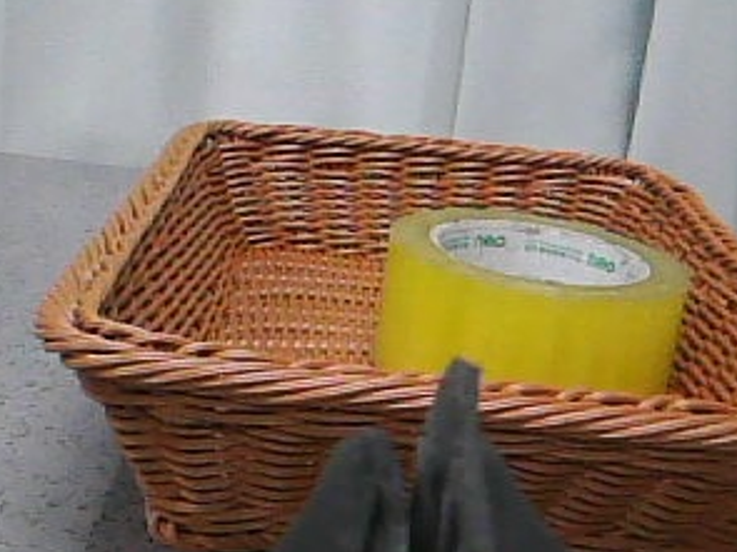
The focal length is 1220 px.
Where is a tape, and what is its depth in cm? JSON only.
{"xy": [555, 303], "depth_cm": 39.7}
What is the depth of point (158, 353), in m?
0.297
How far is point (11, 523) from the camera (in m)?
0.343
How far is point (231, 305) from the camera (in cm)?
52.2
